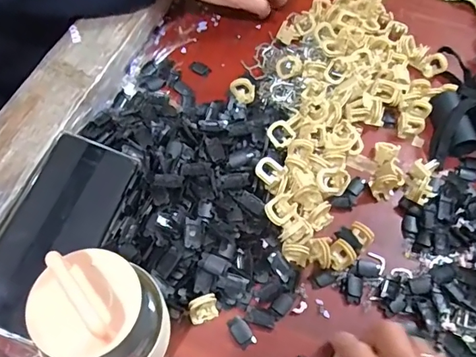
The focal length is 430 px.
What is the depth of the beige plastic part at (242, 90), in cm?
43.7
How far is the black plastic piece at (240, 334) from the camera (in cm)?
33.1
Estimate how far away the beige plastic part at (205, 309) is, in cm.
32.8
